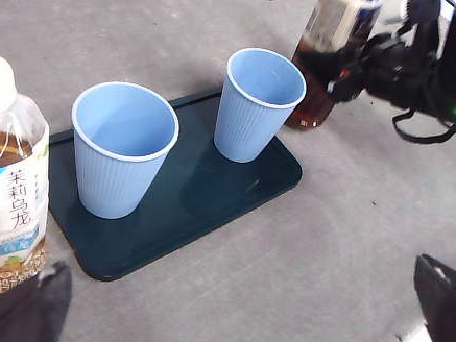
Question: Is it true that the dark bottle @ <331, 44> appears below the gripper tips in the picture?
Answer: No.

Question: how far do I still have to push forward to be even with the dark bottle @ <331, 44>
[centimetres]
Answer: Approximately 41.4 cm.

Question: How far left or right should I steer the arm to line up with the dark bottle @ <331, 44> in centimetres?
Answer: 9.2 cm to the right.

